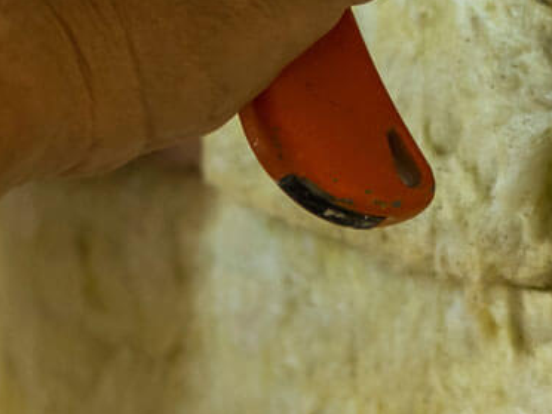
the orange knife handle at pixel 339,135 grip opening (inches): 1.2
